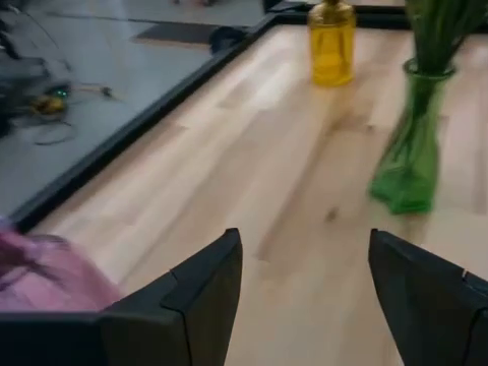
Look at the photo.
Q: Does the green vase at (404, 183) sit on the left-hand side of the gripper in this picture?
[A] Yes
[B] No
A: [B]
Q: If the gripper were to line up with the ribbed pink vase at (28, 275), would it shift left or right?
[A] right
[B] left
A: [B]
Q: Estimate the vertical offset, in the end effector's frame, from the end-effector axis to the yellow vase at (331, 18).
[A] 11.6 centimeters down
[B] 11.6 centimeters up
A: [B]
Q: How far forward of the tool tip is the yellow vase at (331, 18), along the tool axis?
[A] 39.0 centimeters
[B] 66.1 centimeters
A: [A]
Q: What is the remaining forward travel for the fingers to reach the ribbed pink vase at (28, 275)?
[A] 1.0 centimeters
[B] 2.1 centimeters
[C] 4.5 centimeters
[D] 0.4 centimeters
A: [C]
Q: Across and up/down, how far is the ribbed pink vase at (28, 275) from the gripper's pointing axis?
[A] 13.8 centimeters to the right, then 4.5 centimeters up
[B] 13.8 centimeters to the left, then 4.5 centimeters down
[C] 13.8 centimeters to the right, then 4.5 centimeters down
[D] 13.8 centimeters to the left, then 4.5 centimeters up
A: [B]
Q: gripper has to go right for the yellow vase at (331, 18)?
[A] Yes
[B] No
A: [A]
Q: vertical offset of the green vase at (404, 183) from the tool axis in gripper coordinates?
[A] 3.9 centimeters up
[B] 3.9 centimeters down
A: [B]
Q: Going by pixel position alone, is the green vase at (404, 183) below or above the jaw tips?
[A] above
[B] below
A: [A]
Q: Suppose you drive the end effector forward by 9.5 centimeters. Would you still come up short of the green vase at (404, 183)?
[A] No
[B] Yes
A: [B]
